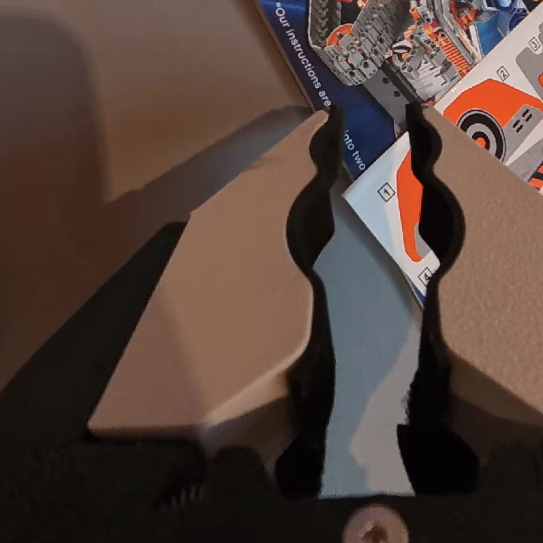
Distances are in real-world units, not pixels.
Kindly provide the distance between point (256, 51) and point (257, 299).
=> Estimated: 9.3 cm.
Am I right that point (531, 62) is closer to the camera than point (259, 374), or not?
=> no
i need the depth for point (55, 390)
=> Somewhere near 7.9 cm.
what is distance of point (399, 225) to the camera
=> Its depth is about 16.1 cm.
